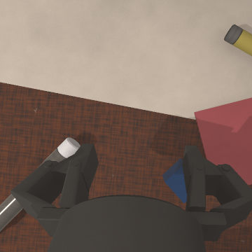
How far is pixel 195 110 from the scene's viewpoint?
0.170 metres

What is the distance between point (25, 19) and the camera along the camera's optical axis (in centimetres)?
19.2

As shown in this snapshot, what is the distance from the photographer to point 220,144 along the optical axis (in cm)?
16.5

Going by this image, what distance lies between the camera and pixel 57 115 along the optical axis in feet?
0.612

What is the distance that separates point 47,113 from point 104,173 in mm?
80

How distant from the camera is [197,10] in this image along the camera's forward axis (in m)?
0.173

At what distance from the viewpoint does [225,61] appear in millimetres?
168

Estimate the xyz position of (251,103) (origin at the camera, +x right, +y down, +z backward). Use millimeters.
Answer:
(123, -22, -162)

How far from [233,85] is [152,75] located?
0.268ft

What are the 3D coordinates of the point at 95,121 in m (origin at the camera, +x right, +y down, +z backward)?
(-0.028, -0.004, -0.182)

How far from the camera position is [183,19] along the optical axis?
6.86 inches

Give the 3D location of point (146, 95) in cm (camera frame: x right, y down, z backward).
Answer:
(2.1, -3.0, -17.7)

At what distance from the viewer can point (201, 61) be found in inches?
6.73

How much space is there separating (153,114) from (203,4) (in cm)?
12.2

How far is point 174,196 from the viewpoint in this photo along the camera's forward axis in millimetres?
171
